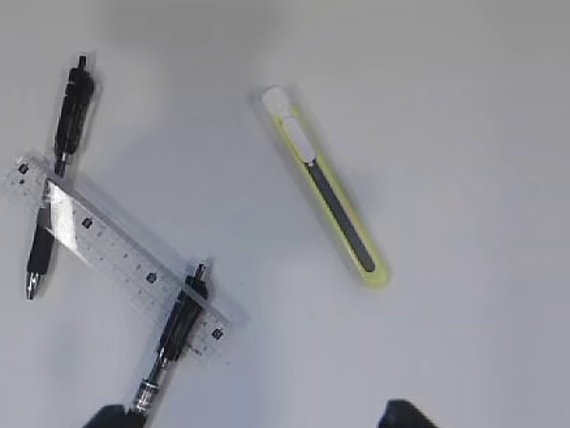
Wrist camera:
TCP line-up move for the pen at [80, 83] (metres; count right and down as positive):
-0.092, -0.027
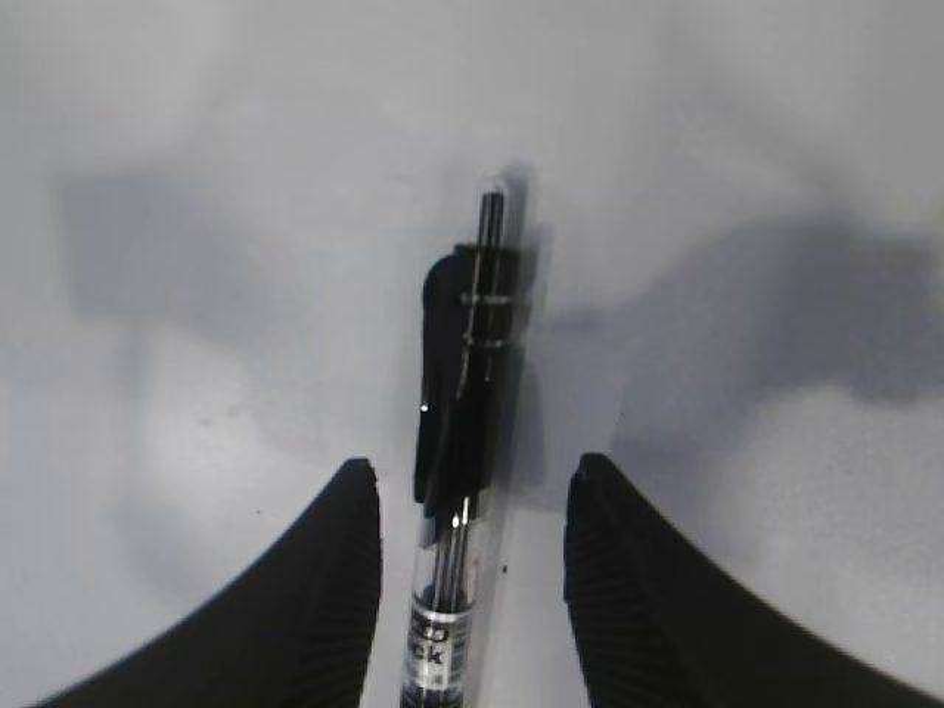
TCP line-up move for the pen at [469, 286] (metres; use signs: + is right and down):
0.001, -0.029
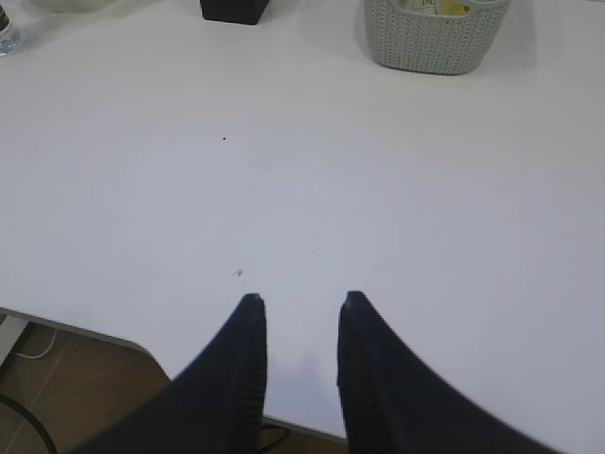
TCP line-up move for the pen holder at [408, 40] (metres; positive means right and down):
0.122, -0.032
